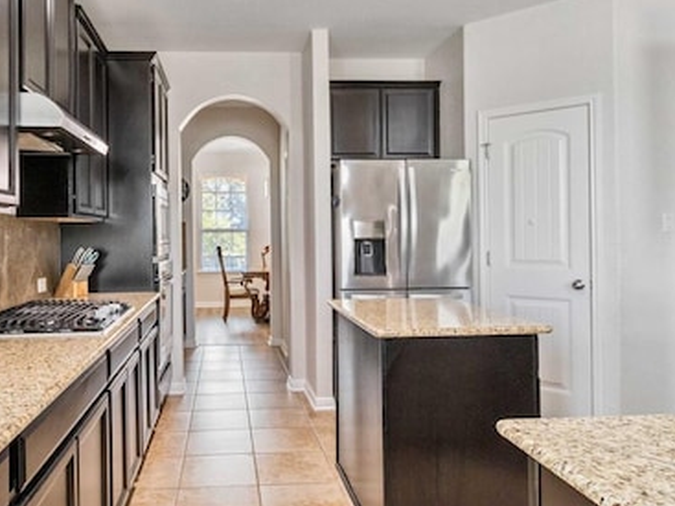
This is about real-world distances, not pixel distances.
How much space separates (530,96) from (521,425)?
3203 mm

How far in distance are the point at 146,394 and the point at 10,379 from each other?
5.37ft

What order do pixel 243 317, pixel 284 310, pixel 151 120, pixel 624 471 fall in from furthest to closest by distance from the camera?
1. pixel 243 317
2. pixel 284 310
3. pixel 151 120
4. pixel 624 471

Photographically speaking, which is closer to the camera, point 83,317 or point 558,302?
point 83,317

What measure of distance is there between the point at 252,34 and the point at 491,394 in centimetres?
298

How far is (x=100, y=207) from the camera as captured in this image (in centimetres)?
314

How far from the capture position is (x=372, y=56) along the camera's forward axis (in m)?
4.63

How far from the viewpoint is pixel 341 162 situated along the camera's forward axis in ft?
12.8

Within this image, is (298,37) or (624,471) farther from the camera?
(298,37)

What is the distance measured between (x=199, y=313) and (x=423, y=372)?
7.07 m

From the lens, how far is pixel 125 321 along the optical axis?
2310 mm

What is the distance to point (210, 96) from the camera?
4.33 m

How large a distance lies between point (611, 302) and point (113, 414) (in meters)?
3.03

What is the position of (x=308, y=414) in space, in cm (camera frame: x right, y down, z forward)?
(-22, 113, 388)

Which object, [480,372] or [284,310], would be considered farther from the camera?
[284,310]

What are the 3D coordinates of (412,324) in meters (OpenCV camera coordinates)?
(0.27, 0.28, 2.19)

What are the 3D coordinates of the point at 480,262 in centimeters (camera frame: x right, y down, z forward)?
(96, 6, 405)

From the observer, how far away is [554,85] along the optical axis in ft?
12.6

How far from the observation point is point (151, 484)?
8.74 feet

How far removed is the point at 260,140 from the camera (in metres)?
6.06

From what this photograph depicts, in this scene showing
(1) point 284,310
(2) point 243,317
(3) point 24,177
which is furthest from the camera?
(2) point 243,317

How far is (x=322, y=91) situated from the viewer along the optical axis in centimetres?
399

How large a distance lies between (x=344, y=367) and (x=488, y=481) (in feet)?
2.70
